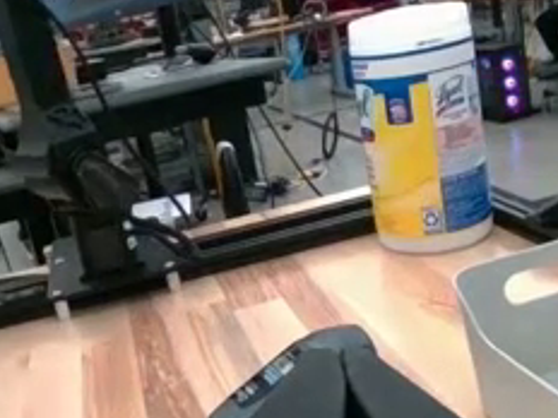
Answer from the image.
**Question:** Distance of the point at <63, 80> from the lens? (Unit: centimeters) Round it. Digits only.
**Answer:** 71

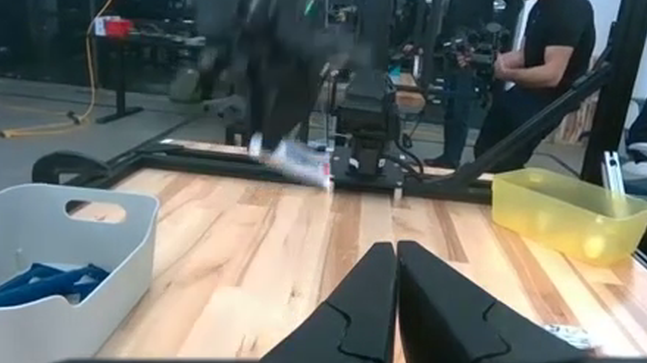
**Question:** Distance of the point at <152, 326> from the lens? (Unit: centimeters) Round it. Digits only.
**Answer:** 41

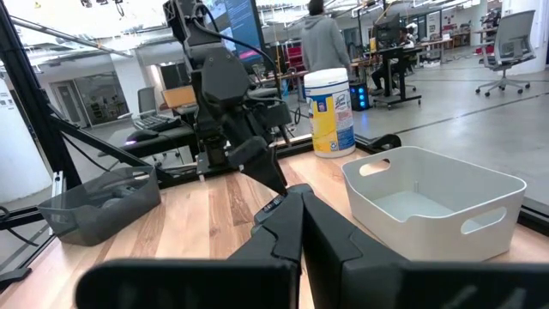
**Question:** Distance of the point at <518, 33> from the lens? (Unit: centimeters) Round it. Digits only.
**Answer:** 339

